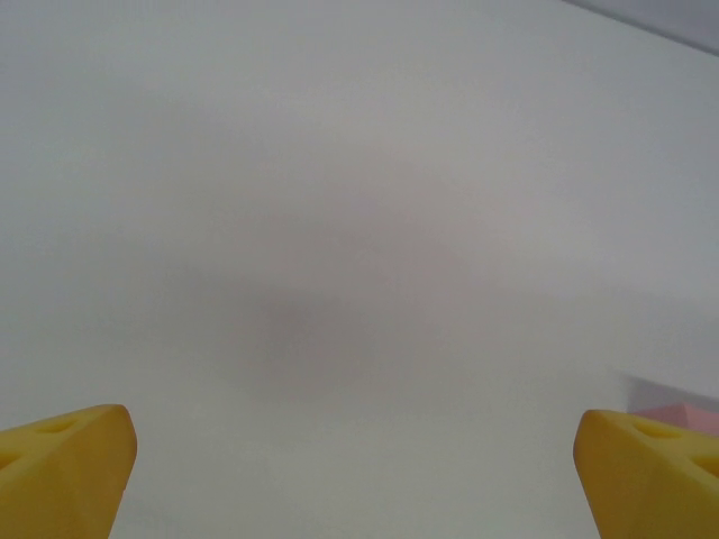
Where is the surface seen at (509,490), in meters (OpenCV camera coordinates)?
(0.083, 0.118, 0.235)

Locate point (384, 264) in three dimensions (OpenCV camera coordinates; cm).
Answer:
(1.8, -0.3, 27.2)

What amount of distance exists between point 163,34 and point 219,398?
0.257 metres

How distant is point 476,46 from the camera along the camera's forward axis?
0.372 metres

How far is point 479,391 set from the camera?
0.252 metres

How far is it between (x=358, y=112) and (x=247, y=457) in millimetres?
235

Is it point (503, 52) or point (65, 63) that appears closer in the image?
point (65, 63)

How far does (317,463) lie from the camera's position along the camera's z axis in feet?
0.727

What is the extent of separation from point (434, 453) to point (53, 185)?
262 millimetres

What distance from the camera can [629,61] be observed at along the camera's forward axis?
1.338 feet

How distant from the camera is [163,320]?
23.3 cm

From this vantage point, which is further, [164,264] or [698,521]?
[164,264]

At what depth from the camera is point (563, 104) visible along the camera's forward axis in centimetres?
36.5

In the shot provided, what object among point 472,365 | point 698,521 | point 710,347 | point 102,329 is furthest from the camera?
point 710,347

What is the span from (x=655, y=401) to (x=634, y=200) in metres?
0.154

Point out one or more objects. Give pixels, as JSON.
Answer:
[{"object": "box", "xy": [688, 416]}]

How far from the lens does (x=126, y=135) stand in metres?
0.273

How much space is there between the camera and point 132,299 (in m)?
0.235
